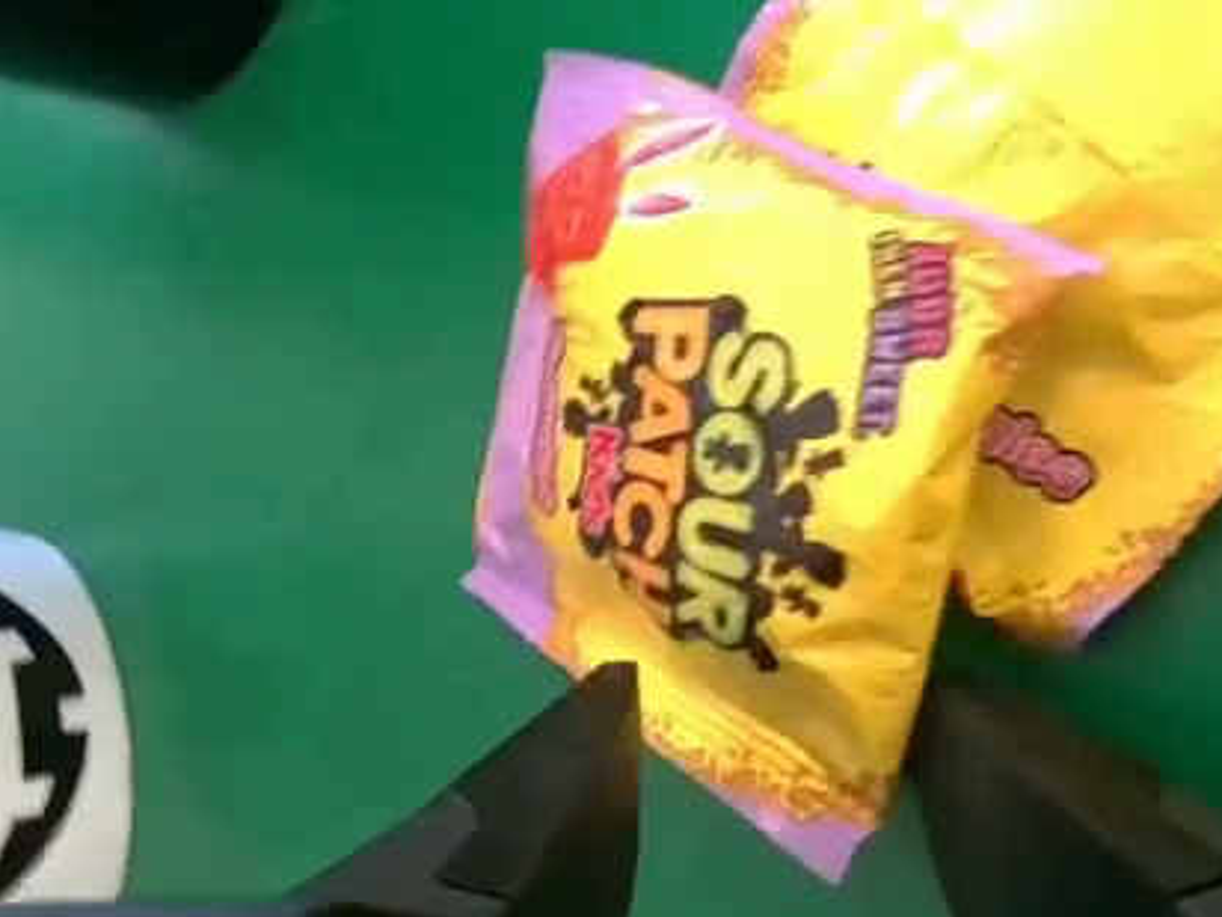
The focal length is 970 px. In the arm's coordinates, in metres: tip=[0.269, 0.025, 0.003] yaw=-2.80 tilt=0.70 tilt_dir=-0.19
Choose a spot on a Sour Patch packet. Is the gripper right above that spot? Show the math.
Sour Patch packet: pixel (731, 461)
Where the gripper would land: (797, 698)
Error right in the picture ≈ -0.002 m
Error up in the picture ≈ 0.027 m
Picture right, in the arm's axes = (cos(yaw), sin(yaw)) = (cos(-2.80), sin(-2.80)) = (-0.942, -0.335)
Picture up, in the arm's axes = (-sin(yaw), cos(yaw)) = (0.335, -0.942)
Move = error right · picture right + error up · picture up = -0.002 · (-0.942, -0.335) + 0.027 · (0.335, -0.942) = (0.011, -0.025) m
Target = tip + move = (0.269, 0.025) + (0.011, -0.025) = (0.280, 0.000) m
Distance to move = √(0.011² + (-0.025)²) = 0.027 m
Lined up (within 0.02 m)? 0.027 ≥ 0.02, so no
